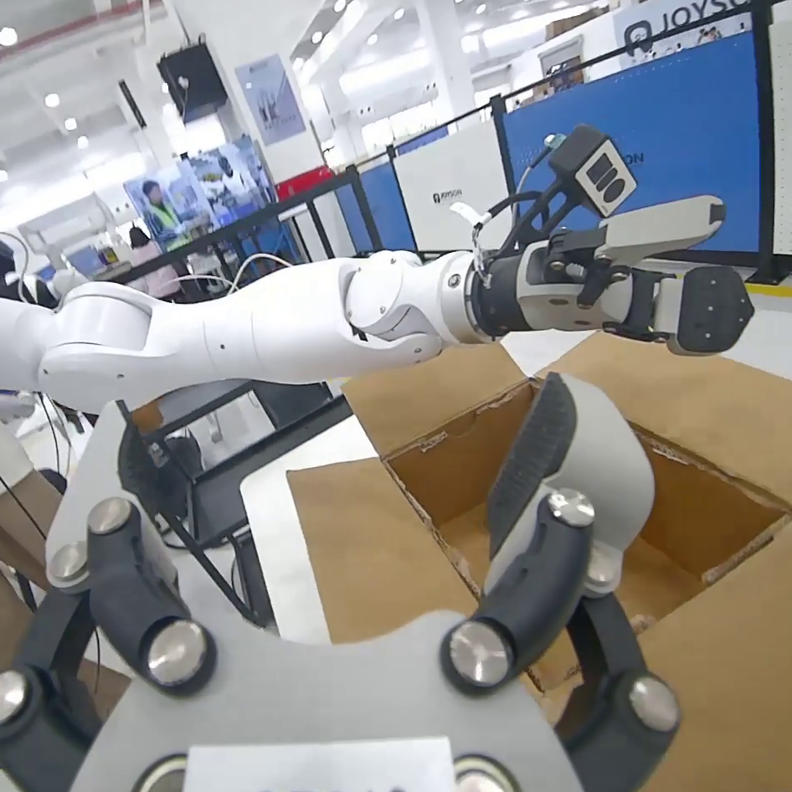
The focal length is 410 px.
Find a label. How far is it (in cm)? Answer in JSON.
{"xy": [326, 773], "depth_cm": 5.1}
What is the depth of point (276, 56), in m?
3.418
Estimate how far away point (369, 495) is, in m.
0.447
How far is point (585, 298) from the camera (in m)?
0.269
